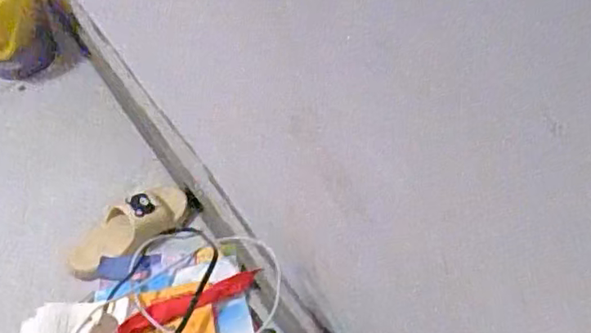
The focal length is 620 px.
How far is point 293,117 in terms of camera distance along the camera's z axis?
3.112 ft

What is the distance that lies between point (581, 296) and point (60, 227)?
1035 mm

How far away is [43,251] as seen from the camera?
1.35m

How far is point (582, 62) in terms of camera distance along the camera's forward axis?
2.058 ft

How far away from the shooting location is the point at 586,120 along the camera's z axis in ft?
2.26

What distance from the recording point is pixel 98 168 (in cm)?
137.2

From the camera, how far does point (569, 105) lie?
67.6cm

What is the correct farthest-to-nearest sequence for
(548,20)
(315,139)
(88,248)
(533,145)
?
(88,248)
(315,139)
(533,145)
(548,20)

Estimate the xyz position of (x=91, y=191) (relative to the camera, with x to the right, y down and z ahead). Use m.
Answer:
(-0.456, 0.057, 1.365)

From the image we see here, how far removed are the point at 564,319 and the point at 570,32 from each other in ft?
1.33

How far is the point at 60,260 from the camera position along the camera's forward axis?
133.5 centimetres

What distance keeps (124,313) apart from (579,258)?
1.881 ft

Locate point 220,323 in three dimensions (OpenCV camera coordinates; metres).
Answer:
(-0.094, 0.195, 0.769)

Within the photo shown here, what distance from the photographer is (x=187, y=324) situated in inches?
29.66

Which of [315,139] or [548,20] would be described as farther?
[315,139]

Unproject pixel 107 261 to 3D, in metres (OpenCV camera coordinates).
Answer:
(-0.252, 0.127, 0.820)

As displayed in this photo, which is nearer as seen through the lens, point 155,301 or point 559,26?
point 559,26

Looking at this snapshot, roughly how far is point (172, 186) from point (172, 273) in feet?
1.96

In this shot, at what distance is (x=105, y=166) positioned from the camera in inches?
54.00

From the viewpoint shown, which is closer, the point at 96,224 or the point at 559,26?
the point at 559,26

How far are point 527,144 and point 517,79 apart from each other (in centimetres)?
10.3

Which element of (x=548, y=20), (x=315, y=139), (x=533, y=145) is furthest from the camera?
(x=315, y=139)

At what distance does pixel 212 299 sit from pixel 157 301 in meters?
0.07
